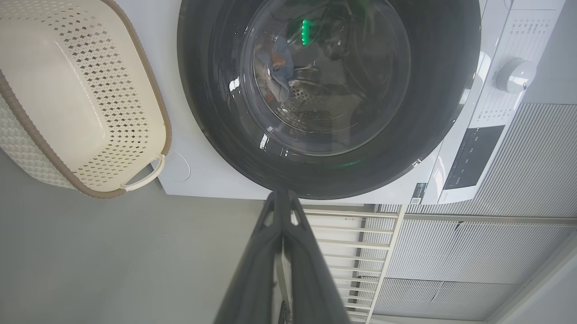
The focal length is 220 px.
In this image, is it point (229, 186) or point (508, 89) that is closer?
point (508, 89)

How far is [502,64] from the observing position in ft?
1.11

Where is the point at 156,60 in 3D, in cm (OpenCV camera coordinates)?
(-24.5, -18.0, 40.1)

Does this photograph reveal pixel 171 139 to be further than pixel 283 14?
Yes

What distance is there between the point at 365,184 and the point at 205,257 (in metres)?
0.71

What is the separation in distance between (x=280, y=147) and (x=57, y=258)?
1.433ft

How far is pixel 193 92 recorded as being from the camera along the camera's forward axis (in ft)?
1.26

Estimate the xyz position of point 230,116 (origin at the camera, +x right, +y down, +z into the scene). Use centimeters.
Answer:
(-10.7, -7.4, 40.8)

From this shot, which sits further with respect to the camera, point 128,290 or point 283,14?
point 128,290

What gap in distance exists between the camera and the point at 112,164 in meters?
0.41

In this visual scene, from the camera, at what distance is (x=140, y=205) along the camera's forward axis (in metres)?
0.54

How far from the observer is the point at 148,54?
0.40m

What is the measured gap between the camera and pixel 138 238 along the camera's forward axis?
529mm

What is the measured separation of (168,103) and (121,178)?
17.1 centimetres

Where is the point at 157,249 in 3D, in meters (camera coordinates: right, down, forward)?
(-0.358, 0.255, 0.595)

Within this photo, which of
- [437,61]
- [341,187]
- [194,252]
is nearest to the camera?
[437,61]

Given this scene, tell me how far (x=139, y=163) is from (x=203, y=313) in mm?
731

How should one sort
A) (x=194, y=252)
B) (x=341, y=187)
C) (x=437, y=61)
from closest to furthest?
1. (x=437, y=61)
2. (x=341, y=187)
3. (x=194, y=252)

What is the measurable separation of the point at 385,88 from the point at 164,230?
67.0 centimetres

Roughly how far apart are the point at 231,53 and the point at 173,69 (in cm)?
12.7

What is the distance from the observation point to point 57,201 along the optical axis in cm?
35.5

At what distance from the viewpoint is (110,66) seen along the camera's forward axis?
39.3 cm

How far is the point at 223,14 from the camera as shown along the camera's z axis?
0.33 metres
